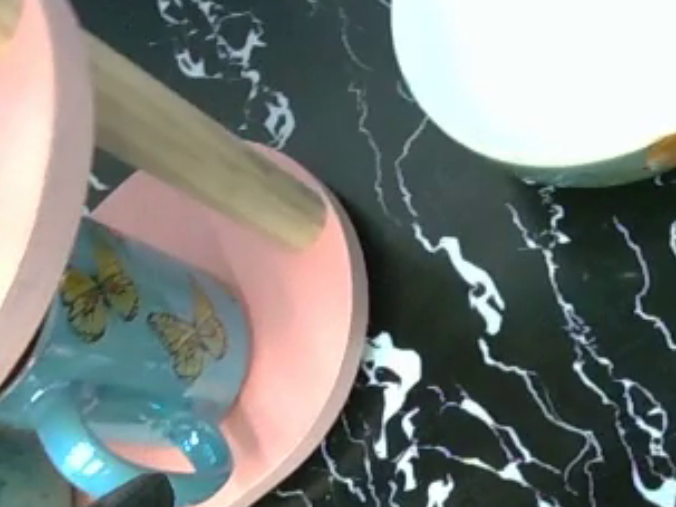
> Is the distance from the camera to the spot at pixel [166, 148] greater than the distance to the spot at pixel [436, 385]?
No.
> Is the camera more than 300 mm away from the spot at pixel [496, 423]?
Yes.
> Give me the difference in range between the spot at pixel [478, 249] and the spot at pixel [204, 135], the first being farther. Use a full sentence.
The spot at pixel [478, 249] is farther from the camera than the spot at pixel [204, 135] by 58 mm.
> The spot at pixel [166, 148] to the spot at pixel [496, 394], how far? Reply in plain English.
Straight-line distance, the spot at pixel [166, 148] to the spot at pixel [496, 394]: 164 mm.
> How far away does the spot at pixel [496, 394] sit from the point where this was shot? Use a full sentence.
Seen from the camera, the spot at pixel [496, 394] lies at a depth of 364 mm.
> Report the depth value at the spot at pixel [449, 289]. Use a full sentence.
The photo places the spot at pixel [449, 289] at a depth of 389 mm.
